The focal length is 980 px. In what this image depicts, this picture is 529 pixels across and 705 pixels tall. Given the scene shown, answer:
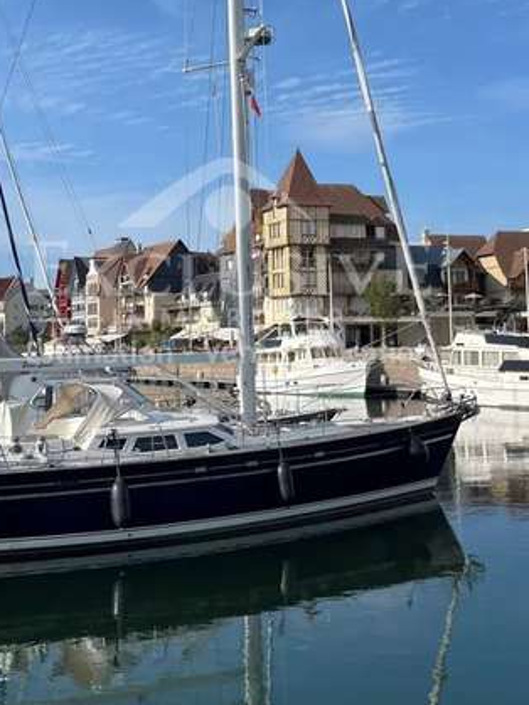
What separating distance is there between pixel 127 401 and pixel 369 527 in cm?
620

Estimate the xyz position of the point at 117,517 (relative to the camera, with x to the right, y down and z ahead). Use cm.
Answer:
(-281, 311, 1890)

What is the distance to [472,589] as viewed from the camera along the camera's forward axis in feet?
58.4

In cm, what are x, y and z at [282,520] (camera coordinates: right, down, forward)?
(36, 347, 2082)

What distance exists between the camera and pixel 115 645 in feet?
50.2

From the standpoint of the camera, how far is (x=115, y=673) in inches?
553

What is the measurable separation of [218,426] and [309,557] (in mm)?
3189

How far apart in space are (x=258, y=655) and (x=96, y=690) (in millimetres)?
2503

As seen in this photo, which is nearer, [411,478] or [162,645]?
[162,645]

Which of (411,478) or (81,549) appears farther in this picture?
(411,478)

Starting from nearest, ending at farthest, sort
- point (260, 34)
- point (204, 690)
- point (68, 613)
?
point (204, 690), point (68, 613), point (260, 34)

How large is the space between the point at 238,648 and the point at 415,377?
50698mm

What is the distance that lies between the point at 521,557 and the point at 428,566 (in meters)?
1.99

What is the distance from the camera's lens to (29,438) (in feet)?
67.3

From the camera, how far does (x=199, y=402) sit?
889 inches

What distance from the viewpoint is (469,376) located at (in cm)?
5322

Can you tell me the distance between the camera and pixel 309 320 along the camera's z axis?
261ft

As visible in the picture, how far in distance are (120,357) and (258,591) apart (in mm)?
6589

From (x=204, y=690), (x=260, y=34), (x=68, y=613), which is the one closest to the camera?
(x=204, y=690)

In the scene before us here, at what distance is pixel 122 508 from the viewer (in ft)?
62.1

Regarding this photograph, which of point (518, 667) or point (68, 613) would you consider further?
point (68, 613)

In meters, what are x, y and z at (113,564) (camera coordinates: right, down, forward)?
(-2.92, 4.07, 19.27)

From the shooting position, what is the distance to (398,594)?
17.7 metres
